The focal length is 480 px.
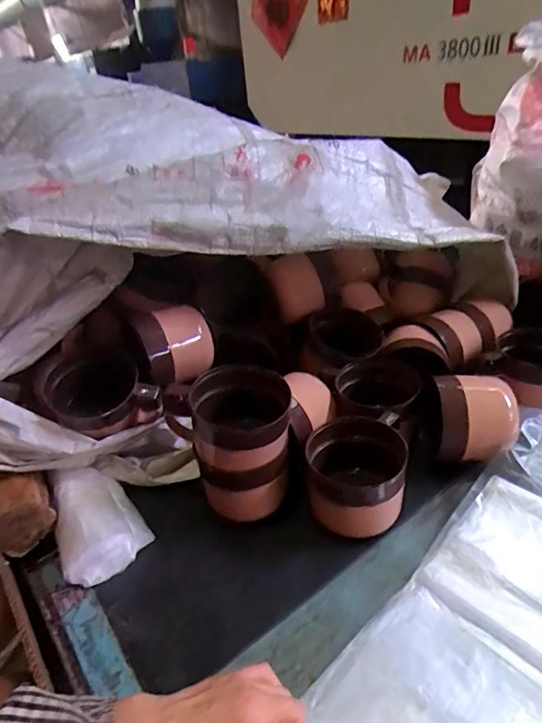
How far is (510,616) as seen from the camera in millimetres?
447

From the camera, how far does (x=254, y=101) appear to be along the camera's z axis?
2.046 m

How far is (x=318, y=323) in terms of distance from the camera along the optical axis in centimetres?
71.6

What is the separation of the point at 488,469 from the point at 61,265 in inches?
21.55

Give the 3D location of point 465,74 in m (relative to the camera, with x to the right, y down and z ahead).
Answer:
(0.603, -0.892, 1.495)

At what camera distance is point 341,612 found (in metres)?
0.471

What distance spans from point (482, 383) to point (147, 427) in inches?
16.48

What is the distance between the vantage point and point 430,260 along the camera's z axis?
0.806 metres

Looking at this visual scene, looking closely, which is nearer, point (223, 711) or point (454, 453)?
point (223, 711)

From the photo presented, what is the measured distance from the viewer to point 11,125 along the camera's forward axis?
711 mm

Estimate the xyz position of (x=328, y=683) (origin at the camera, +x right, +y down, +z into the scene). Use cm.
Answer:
(5.0, 27.9, 41.7)

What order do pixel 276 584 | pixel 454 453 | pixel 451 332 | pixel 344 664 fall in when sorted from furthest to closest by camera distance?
pixel 451 332, pixel 454 453, pixel 276 584, pixel 344 664

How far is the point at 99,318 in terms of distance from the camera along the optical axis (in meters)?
0.607

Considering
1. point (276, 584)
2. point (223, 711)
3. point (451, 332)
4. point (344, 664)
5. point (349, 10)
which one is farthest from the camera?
point (349, 10)

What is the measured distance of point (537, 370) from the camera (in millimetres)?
643

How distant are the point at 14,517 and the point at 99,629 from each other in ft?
0.493

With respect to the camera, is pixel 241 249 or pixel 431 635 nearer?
pixel 431 635

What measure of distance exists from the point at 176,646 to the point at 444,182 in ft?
3.218

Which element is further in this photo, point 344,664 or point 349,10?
point 349,10

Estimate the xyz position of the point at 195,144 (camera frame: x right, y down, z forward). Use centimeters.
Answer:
(-13.5, -38.8, 86.0)

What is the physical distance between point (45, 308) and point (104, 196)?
0.501 feet

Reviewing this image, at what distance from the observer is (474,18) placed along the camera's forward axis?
54.42 inches

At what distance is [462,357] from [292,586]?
1.327 feet
